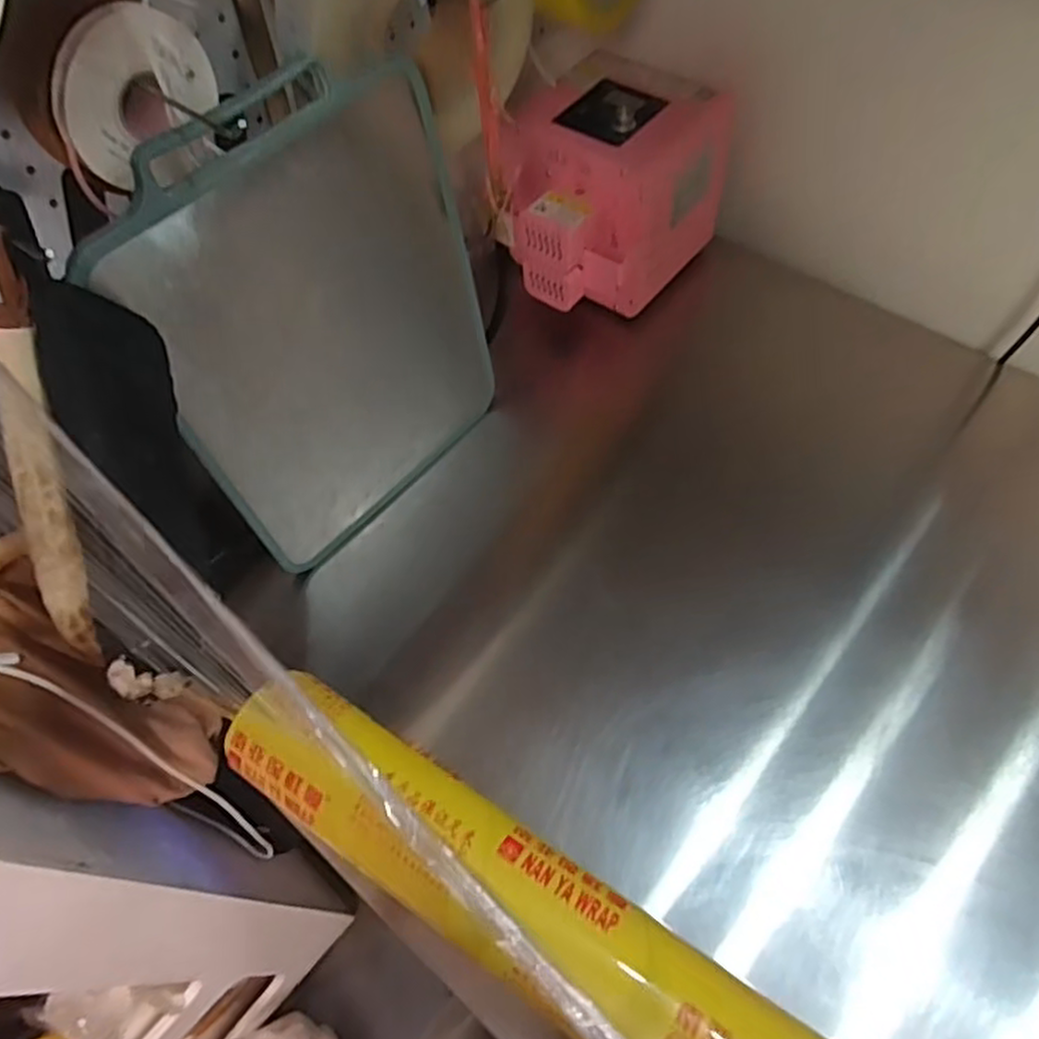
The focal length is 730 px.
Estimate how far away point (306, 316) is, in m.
0.58
